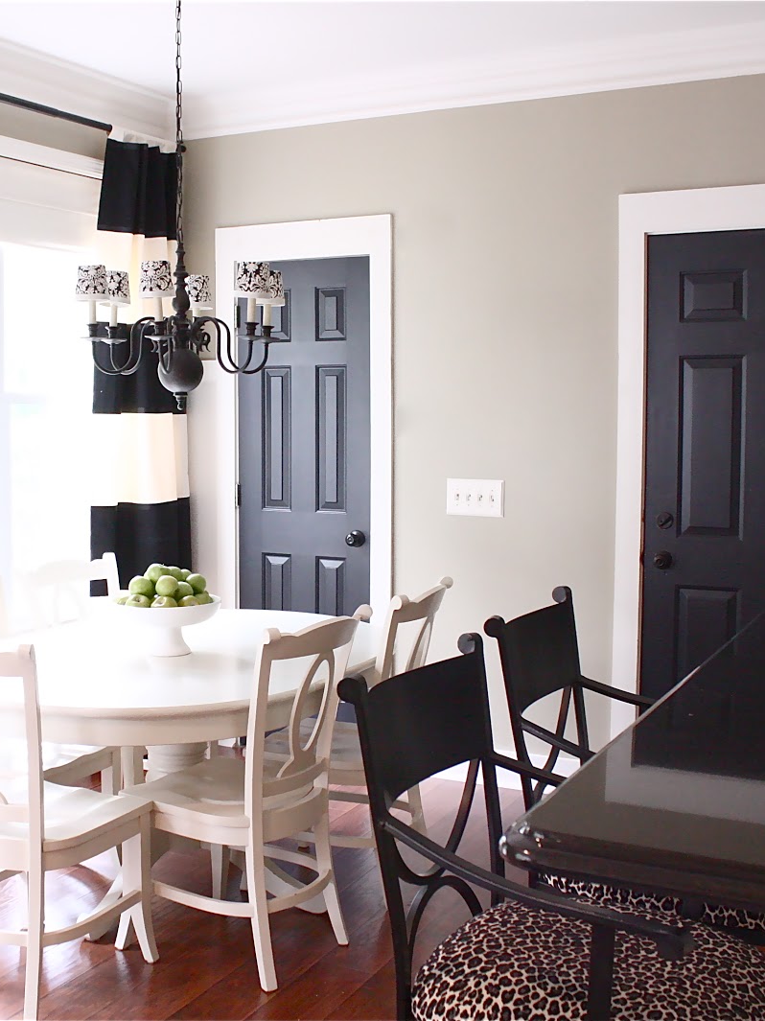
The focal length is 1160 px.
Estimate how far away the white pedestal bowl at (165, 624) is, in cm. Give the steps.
Opposite edges: (111, 609), (219, 607)
True size ≈ 28.9 cm
Apparent size = √((219 - 111)² + (609 - 607)²) = 108 px
Depth = focal length × true size / apparent size = 1160 × 28.9 / 108 = 310.4 cm
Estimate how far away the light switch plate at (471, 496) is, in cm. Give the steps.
Opposite edges: (446, 497), (503, 499)
True size ≈ 21.8 cm
Apparent size = √((503 - 446)² + (499 - 497)²) = 57 px
Depth = focal length × true size / apparent size = 1160 × 21.8 / 57 = 443.6 cm
